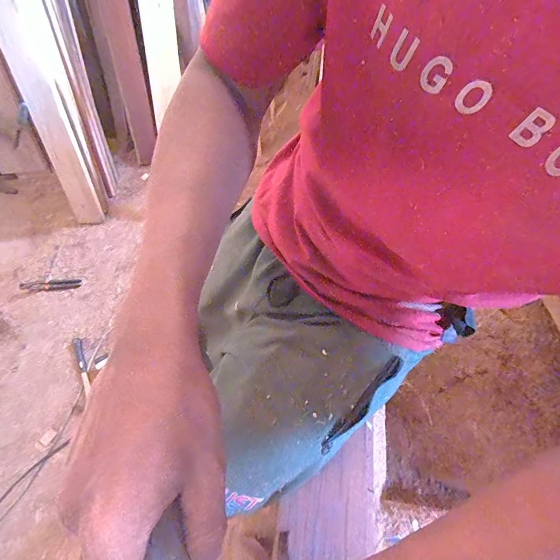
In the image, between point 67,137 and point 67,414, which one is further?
point 67,137

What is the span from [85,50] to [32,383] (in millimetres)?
1283

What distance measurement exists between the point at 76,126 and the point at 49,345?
910mm

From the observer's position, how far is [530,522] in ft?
0.82

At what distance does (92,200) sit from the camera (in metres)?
1.51

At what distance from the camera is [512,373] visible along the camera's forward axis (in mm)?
926

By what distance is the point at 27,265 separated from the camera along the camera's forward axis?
137.4 cm

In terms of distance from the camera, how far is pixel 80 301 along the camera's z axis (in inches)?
52.51

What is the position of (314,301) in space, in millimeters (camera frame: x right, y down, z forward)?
(41, 25, 399)

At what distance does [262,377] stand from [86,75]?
147.5 centimetres

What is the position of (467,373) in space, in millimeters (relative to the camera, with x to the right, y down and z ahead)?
(525, 263, 945)

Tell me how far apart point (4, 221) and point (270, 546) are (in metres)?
1.78

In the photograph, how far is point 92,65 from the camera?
1304 mm

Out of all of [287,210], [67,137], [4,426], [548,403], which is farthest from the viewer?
[67,137]

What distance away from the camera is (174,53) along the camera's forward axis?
1.27 metres

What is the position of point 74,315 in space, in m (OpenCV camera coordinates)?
(-0.823, 0.140, 1.300)

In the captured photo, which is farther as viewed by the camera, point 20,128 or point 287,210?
point 20,128

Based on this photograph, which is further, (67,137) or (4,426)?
(67,137)

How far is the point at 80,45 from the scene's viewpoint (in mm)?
1219

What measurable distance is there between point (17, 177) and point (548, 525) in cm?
241.5

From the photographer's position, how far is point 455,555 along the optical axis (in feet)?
0.83

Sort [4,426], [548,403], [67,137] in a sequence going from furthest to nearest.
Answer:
[67,137]
[4,426]
[548,403]

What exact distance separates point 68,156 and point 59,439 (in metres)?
1.12
